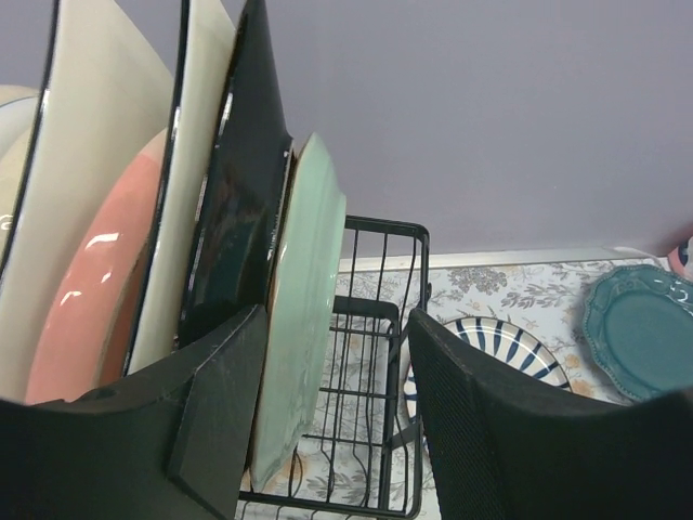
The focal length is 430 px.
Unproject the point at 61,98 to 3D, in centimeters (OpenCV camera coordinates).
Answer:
(-8.9, -5.3, 13.5)

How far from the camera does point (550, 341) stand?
54.8cm

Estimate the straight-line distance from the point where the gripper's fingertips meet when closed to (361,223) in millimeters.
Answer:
201

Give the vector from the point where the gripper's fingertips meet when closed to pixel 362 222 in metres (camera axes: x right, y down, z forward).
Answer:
(0.021, -0.051, 0.193)

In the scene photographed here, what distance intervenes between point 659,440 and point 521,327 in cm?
56.8

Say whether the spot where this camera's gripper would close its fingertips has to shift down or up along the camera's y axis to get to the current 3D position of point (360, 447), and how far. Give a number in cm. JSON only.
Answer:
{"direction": "down", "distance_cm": 19.2}

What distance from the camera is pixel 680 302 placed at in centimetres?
56.2

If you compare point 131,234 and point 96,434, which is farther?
point 131,234

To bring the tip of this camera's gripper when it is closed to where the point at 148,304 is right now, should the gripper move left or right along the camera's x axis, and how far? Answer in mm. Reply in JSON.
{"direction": "left", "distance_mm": 49}

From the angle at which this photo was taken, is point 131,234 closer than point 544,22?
Yes

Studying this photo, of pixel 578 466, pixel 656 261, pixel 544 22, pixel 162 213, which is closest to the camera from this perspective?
pixel 578 466

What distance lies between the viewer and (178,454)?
0.235ft

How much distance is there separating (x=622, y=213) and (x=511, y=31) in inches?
13.99

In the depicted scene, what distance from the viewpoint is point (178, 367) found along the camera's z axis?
0.294 feet

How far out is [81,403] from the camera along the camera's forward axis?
0.067 metres

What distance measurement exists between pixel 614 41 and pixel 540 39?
62mm

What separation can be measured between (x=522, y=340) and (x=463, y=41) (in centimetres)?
36.7

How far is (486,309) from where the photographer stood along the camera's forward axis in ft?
1.859

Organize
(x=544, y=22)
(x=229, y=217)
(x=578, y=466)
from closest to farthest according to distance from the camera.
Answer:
(x=578, y=466) → (x=229, y=217) → (x=544, y=22)

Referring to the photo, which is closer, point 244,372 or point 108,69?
point 244,372

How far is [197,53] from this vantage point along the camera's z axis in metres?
0.113

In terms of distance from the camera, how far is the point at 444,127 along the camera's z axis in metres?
0.409

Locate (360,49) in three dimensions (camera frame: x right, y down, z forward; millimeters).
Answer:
(17, -168, 331)

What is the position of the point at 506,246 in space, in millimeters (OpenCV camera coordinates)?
(242, -25, 609)

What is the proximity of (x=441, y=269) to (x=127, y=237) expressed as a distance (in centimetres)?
50.6

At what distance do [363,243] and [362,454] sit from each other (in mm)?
261

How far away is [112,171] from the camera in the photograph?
153mm
